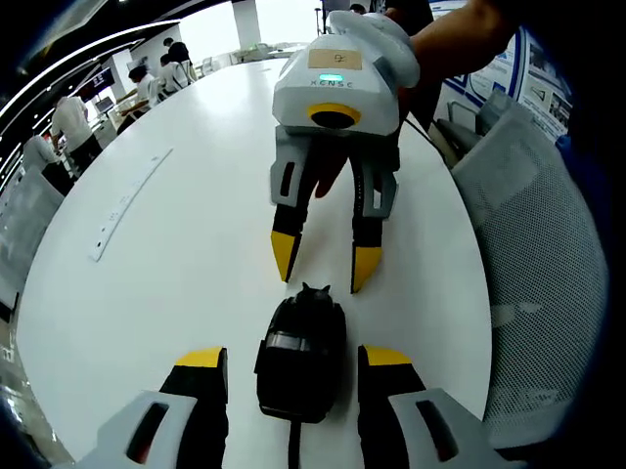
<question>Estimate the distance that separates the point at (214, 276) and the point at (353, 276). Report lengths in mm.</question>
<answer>about 139 millimeters</answer>
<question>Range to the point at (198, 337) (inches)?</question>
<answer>about 6.7 inches</answer>
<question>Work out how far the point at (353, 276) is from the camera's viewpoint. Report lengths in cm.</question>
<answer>about 17.6 centimeters</answer>
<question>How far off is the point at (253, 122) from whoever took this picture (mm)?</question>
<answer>about 384 millimeters</answer>
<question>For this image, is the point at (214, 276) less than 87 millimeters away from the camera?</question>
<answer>nope</answer>
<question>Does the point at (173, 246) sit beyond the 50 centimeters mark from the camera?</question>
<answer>nope</answer>
